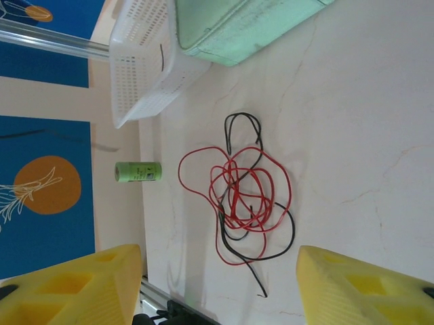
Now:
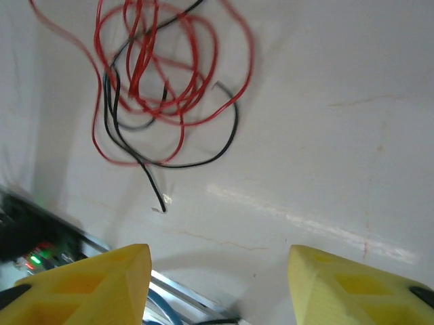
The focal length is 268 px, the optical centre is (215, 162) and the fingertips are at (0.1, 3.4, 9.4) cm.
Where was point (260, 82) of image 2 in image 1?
[299, 197]
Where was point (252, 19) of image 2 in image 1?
[286, 163]
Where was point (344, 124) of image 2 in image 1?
[353, 213]
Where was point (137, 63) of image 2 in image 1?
[233, 200]
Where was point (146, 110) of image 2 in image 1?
[242, 226]
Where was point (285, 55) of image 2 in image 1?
[307, 178]
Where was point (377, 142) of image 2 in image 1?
[377, 221]
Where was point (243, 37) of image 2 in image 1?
[283, 174]
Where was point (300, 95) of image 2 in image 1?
[322, 200]
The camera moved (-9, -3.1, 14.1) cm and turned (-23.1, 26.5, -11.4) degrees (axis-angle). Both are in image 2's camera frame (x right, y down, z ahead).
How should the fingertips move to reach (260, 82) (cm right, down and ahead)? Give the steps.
In image 1: (299, 197)
Lens distortion: small
With the camera's turn undone = (299, 197) rotated by (23.1, -26.5, 11.4) degrees = (174, 90)
Parallax in x = 174 - 260 = -86 px
Pixels from centre = 174 - 215 = -41 px
Depth = (focal length × move right - pixels from centre × move ahead) / parallax = (268 × (-9) - (-41) × 14.1) / (-86) = (-2412 - (-578.1)) / (-86) = -1833.9 / (-86) = 21.3 cm
Right of the camera = (x - centre x) × depth / focal length = (260 - 215) × 21.3 / 268 = 3.6 cm
Down from the camera = (y - centre y) × depth / focal length = (82 - 162) × 21.3 / 268 = -6.4 cm
From the fingertips = (right, down, depth) - fingertips = (3.6, -6.4, 21.3) - (0.1, 3.4, 9.4) = (3.5, -9.8, 11.9) cm
Between the fingers? no
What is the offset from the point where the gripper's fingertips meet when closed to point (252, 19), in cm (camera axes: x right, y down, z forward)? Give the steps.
In image 1: (286, 163)
Lens distortion: small
With the camera's turn undone = (286, 163) rotated by (23.1, -26.5, 11.4) degrees = (169, 51)
Parallax in x = 169 - 252 = -83 px
Pixels from centre = 169 - 215 = -46 px
Depth = (focal length × move right - pixels from centre × move ahead) / parallax = (268 × (-9) - (-46) × 14.1) / (-83) = (-2412 - (-648.6)) / (-83) = -1763.4 / (-83) = 21.2 cm
Right of the camera ≈ 3.0 cm
Down from the camera ≈ -11.5 cm
From the fingertips = (right, down, depth) - fingertips = (3.0, -11.5, 21.2) - (0.1, 3.4, 9.4) = (2.9, -14.9, 11.8) cm
Between the fingers? no
